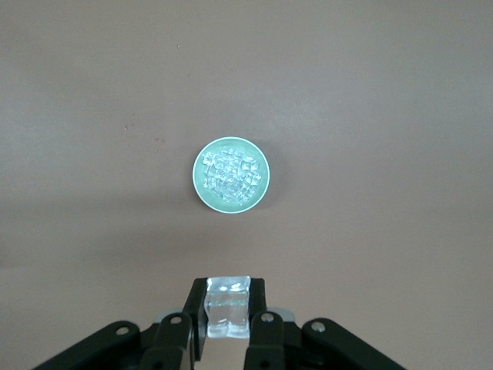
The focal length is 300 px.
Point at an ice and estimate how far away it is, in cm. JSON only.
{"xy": [228, 296], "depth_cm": 13.9}
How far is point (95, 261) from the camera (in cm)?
58.6
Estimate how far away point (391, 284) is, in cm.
61.2
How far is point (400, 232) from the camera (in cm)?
59.9
